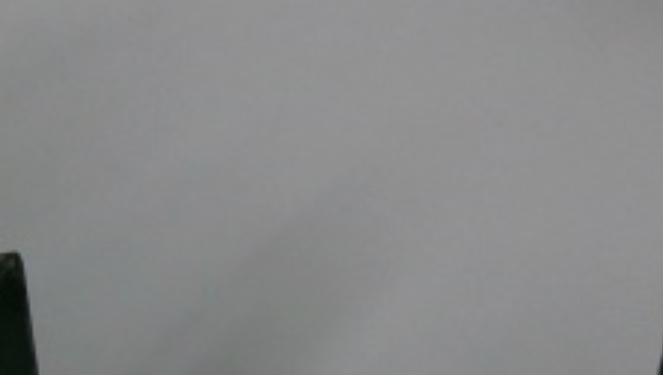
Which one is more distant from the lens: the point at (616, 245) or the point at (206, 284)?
The point at (616, 245) is further away.
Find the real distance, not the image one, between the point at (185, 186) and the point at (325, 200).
approx 4.1 centimetres
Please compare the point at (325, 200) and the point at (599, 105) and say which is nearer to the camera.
The point at (325, 200) sits closer.
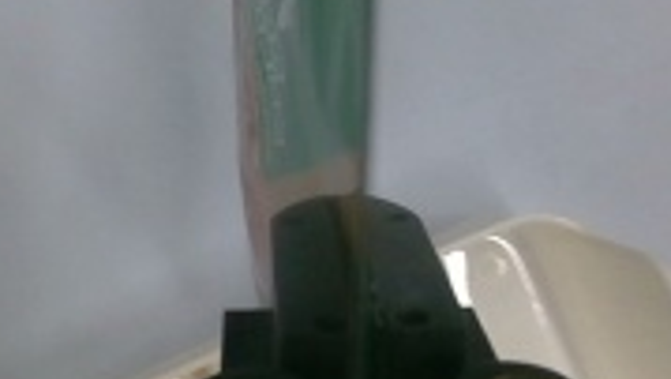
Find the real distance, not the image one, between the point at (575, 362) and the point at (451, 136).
approx 10.2 centimetres
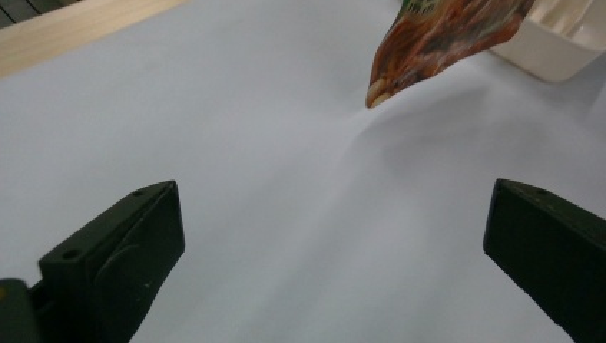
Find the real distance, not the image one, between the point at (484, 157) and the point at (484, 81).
approx 9.9 centimetres
